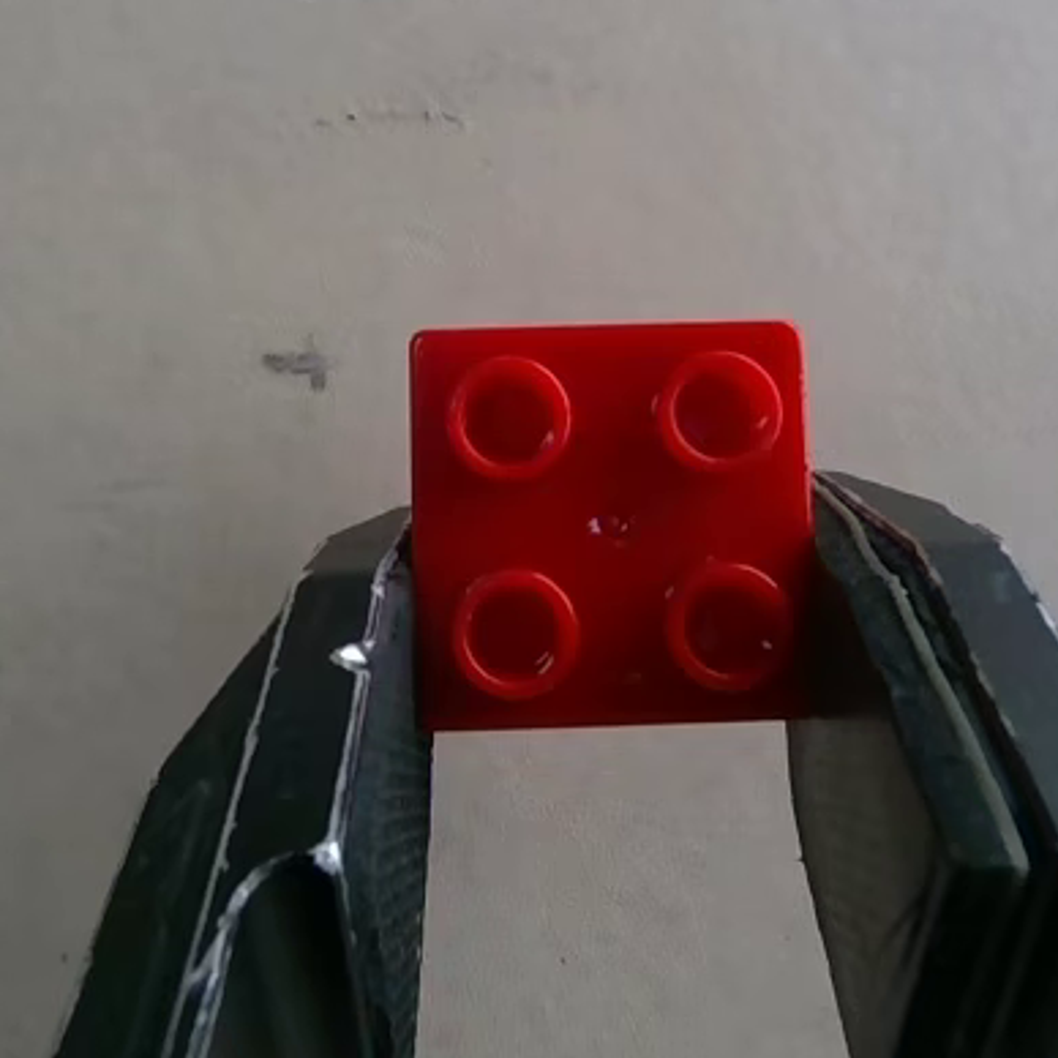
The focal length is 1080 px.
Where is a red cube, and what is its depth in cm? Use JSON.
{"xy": [614, 557], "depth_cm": 8.2}
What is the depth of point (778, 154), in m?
0.15
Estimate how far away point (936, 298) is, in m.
0.15
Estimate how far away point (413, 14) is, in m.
0.15
